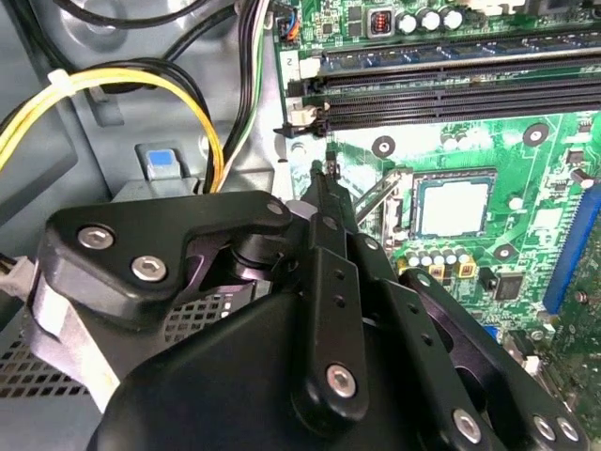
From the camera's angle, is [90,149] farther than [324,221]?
Yes

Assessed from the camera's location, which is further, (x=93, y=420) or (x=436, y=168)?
(x=436, y=168)

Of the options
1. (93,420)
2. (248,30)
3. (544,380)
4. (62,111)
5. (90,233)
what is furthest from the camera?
(544,380)

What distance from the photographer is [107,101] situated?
19.0 cm

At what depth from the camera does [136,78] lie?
0.122 m

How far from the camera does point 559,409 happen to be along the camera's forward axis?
0.090 m

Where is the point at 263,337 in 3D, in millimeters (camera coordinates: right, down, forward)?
(-7, 23, 75)

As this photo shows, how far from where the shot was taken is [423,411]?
70 mm

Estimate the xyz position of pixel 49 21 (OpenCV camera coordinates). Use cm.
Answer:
(-11.6, -9.3, 17.0)

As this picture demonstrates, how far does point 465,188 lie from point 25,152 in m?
0.209

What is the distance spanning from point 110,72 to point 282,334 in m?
0.098

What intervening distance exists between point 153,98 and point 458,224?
177 millimetres

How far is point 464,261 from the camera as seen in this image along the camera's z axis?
0.725 ft

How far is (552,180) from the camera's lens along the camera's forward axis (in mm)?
198

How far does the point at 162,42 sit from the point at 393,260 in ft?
0.568

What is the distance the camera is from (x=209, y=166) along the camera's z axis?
17.5 cm

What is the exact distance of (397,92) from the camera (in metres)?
0.171

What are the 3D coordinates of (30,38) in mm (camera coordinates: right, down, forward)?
(-122, -84, 167)

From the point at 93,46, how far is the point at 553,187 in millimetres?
247

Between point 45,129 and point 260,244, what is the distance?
131 mm

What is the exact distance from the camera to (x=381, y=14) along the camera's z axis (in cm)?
15.1

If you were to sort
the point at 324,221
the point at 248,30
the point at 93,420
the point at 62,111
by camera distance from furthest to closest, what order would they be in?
the point at 62,111 > the point at 248,30 > the point at 324,221 > the point at 93,420

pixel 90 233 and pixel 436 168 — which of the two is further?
pixel 436 168
